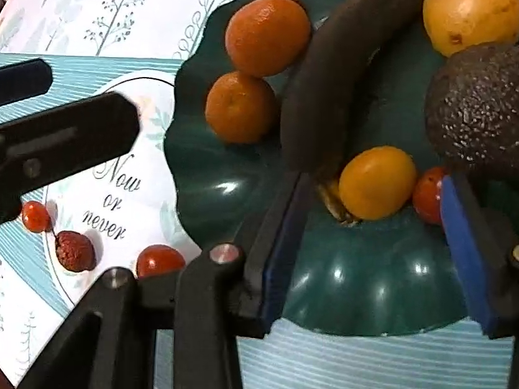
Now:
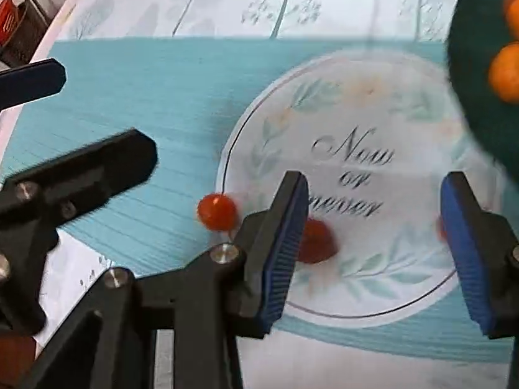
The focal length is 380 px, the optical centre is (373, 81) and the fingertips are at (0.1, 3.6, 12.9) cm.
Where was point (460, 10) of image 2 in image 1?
[212, 26]
